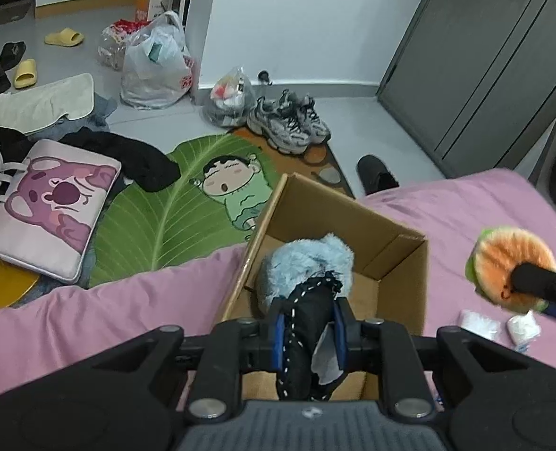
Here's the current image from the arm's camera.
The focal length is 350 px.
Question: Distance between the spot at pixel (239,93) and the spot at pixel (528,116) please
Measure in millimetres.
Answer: 1024 millimetres

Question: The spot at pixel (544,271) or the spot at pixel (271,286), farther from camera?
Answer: the spot at pixel (271,286)

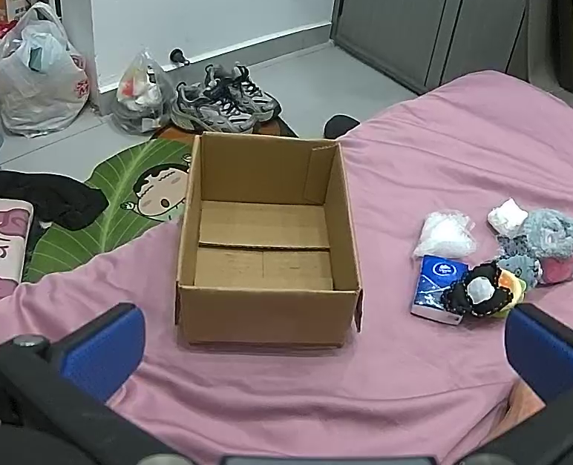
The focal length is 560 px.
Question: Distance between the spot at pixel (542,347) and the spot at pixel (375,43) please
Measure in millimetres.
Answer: 1825 millimetres

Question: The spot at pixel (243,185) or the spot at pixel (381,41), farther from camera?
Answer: the spot at pixel (381,41)

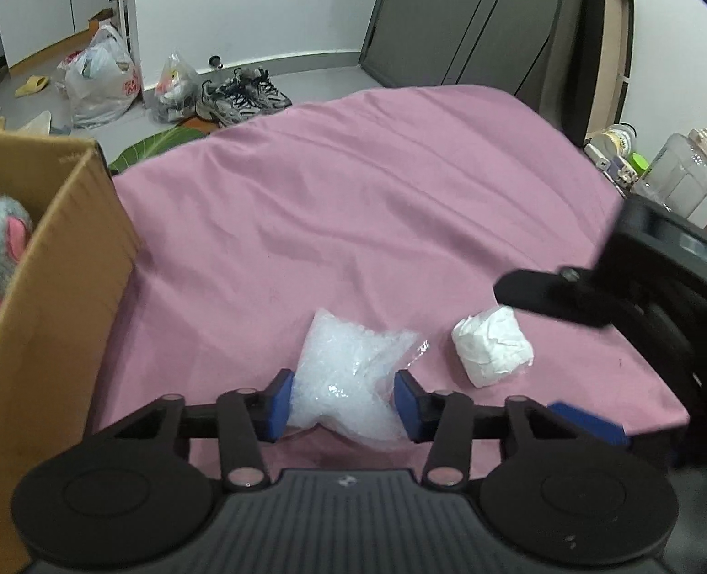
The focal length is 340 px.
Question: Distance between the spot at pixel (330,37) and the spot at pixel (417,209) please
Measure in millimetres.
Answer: 1272 millimetres

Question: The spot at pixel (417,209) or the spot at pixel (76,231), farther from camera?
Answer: the spot at pixel (417,209)

